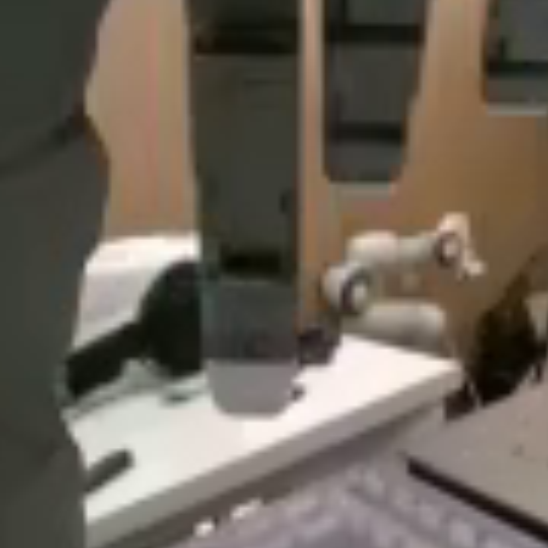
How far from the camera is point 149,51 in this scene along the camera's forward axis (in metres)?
2.646

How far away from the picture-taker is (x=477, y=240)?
10.551ft

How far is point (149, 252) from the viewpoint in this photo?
112.4cm

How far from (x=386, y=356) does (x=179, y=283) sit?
26.9 cm

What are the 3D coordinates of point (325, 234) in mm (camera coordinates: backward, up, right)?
(-2919, 98, 183)

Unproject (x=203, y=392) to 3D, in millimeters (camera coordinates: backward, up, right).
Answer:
(-915, -99, -75)

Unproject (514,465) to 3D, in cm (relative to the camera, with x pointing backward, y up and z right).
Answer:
(-38.7, -6.9, 11.5)

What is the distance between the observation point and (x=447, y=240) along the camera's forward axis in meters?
2.825

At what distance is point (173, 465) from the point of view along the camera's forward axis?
0.730 m

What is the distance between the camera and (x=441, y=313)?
9.244ft

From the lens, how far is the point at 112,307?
3.601 feet

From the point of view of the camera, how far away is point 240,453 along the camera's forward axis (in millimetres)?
721

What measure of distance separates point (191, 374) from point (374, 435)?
0.298 metres

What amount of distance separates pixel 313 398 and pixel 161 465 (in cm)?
15.7

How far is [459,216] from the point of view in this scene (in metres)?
2.909
